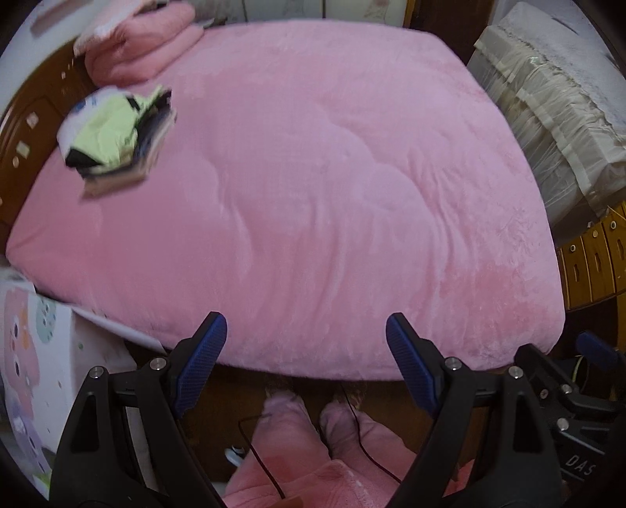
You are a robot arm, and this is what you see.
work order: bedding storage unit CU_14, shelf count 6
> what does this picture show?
it shows a bed with a pink cover and some folded clothes on it, with black and blue grippers in the foreground.
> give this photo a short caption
grippers over a pink bed
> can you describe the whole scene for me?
a bedroom seen from above, with a big bed covered in a fuzzy pink blanket and a small pile of folded clothes near the wooden headboard. someone in pink pants is standing at the near edge of the bed, and black gripper jaws with blue pads stick in from the bottom. there's a white cabinet or box-like piece with cartoon animals on the left and something draped in white ruffled fabric at the upper right.
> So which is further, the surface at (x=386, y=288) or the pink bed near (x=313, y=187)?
pink bed near (x=313, y=187)
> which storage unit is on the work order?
CU_14
